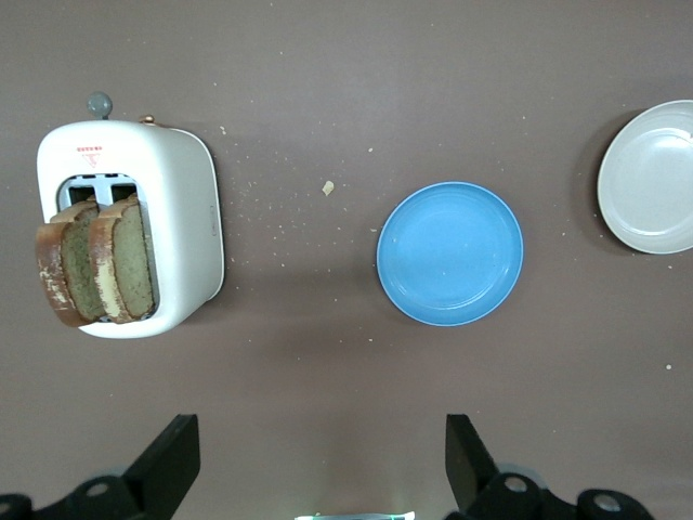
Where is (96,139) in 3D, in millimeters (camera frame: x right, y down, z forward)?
(-240, -119, 394)

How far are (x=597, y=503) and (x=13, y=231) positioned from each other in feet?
2.345

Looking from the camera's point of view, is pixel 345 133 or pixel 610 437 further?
pixel 610 437

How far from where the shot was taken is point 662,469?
0.666 m

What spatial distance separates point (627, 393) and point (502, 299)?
0.874 ft

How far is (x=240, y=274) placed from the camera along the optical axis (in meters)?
0.590

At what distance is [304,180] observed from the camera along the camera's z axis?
56.3 centimetres

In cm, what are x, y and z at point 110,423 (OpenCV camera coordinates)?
(-36.7, 24.3, 63.8)

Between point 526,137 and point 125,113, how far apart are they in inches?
20.78

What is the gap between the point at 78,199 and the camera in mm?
425

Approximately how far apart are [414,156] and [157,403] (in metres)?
0.523

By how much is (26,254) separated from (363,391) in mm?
517

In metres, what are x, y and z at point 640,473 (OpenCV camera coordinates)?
(0.466, 0.335, 0.667)

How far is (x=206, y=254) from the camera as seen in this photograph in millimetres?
502

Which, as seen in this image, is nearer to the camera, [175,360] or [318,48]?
[318,48]

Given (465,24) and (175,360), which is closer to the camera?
(465,24)

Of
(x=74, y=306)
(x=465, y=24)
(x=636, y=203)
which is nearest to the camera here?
(x=74, y=306)

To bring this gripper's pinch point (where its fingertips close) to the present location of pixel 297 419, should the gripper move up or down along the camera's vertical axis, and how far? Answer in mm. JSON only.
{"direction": "down", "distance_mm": 175}

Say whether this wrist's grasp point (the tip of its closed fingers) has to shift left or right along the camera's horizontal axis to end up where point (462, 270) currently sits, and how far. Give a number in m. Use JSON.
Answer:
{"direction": "right", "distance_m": 0.168}

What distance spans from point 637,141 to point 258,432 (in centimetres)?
67.8

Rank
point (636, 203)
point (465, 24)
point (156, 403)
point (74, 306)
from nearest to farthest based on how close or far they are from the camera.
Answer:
1. point (74, 306)
2. point (465, 24)
3. point (636, 203)
4. point (156, 403)

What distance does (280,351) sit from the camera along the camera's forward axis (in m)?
0.616

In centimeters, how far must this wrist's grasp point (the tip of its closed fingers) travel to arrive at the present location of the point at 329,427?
51.6

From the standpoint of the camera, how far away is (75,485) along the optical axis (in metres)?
0.661

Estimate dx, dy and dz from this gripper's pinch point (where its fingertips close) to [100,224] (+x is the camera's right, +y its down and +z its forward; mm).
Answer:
(-200, -96, 185)

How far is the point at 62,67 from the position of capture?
20.79 inches

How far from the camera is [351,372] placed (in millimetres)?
624
